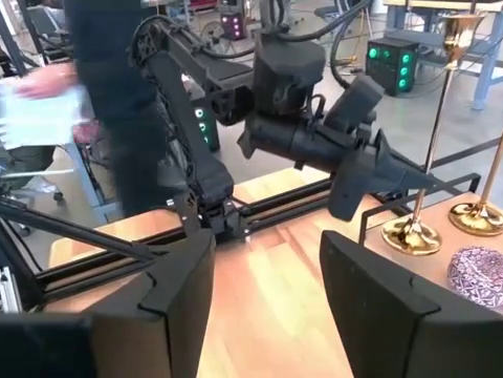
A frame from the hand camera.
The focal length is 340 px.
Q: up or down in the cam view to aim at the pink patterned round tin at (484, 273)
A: down
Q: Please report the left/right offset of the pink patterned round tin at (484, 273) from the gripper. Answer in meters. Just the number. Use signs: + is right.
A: 0.245
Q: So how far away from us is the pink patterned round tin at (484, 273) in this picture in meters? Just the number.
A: 0.353
